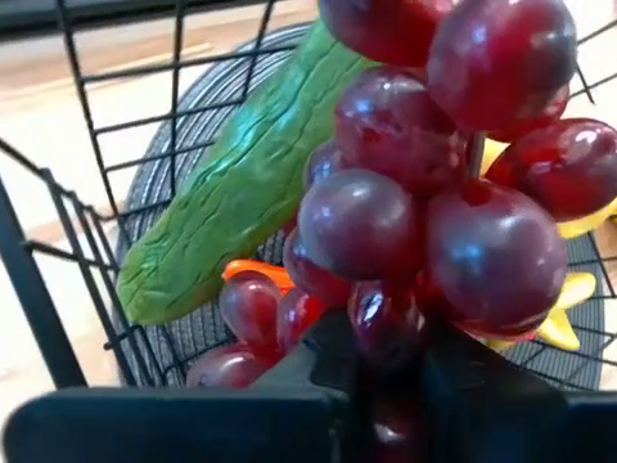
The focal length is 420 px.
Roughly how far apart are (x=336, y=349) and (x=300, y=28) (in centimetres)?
25.2

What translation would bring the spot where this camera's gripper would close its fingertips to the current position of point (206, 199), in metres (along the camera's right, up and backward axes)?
(-0.054, 0.031, -0.036)

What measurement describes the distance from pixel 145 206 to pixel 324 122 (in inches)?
4.86

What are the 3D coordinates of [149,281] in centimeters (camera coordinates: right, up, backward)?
(-5.6, -1.8, -15.2)

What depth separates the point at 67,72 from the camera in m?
0.22

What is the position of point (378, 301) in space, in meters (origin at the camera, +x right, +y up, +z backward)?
(0.013, -0.013, -0.076)

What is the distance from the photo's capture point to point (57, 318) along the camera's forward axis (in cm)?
9.1

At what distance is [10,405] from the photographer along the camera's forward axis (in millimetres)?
187

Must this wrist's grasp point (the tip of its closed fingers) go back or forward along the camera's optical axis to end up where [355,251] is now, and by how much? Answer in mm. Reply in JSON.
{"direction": "back", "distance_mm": 34}

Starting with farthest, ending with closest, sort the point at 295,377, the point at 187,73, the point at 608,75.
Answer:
the point at 608,75 > the point at 187,73 > the point at 295,377

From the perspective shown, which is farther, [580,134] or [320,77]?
[320,77]

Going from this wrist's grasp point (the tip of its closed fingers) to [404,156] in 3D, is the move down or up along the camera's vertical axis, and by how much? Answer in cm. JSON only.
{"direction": "up", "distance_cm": 3.4}

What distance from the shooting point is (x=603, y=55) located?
1.325 feet

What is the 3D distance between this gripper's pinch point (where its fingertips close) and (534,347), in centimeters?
25.3

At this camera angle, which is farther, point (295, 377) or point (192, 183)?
point (192, 183)

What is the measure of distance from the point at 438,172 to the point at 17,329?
19.8cm

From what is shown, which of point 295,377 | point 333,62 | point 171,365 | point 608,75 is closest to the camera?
point 295,377

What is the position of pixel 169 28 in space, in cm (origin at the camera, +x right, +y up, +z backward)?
(-7.7, 11.3, -24.0)

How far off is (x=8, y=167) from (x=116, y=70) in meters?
0.07

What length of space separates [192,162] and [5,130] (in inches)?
3.24

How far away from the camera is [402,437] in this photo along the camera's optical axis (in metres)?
0.07

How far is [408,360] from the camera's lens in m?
0.07

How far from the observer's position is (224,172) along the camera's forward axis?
0.464 feet

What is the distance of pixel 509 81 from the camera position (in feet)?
0.22

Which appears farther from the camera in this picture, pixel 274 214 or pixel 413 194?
pixel 274 214

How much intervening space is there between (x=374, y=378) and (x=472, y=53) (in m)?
0.06

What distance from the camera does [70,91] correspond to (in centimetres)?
21.6
